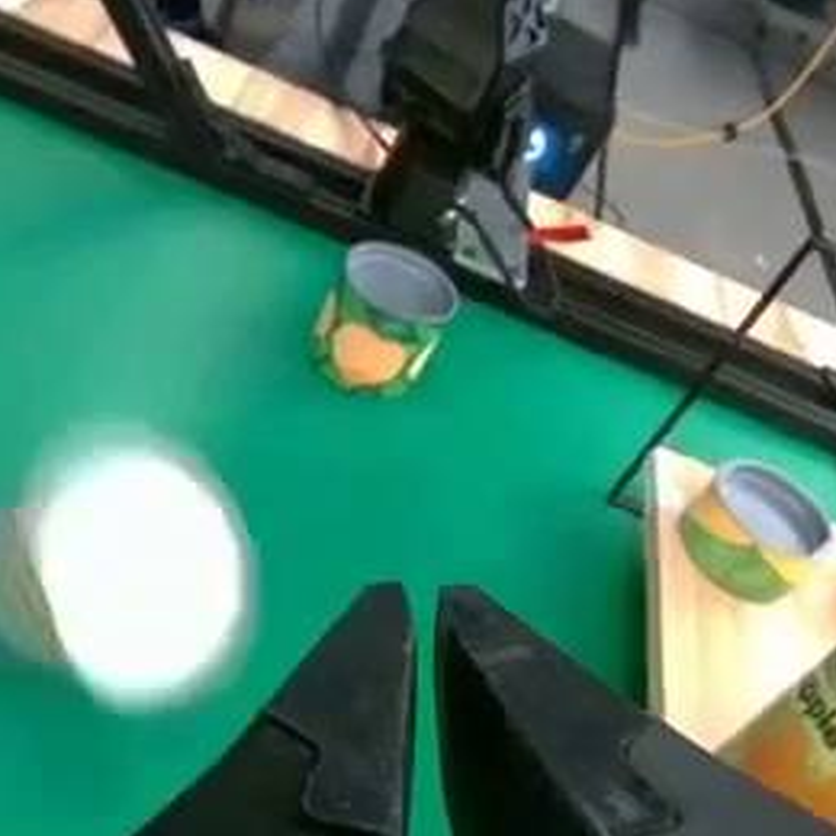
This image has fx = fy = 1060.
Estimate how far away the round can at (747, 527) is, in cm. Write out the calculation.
Actual size ≈ 6.1 cm
Edge pixels: (701, 489), (805, 575)
Apparent size = sqrt((805 - 701)^2 + (575 - 489)^2) = 135 px
Depth = focal length * actual size / apparent size = 1060 * 6.1 / 135 = 47.9 cm
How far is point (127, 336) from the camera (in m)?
0.549
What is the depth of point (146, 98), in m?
0.690
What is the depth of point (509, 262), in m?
0.672
